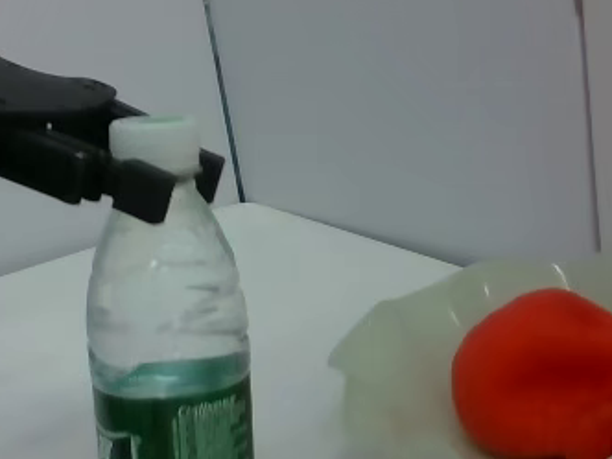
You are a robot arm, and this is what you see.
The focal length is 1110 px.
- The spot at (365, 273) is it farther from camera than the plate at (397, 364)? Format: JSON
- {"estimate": true}
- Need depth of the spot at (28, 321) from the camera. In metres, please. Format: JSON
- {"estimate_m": 0.765}
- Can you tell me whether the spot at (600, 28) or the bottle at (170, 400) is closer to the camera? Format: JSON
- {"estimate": "bottle at (170, 400)"}
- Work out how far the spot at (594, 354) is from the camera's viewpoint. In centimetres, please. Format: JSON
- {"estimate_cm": 48.0}
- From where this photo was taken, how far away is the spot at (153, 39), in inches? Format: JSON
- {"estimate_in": 35.8}
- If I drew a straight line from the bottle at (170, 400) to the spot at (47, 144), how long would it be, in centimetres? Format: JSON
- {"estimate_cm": 10.0}
